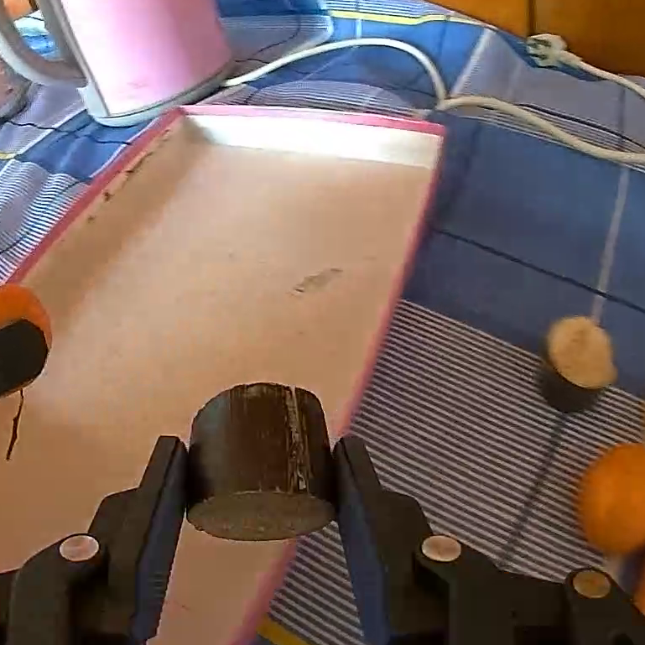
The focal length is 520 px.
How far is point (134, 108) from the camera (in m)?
0.398
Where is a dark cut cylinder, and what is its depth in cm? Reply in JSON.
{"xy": [262, 470], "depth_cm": 10.3}
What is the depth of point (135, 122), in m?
0.408
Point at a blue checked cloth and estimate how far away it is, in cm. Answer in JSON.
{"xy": [542, 231], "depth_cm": 24.4}
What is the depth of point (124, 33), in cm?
35.3
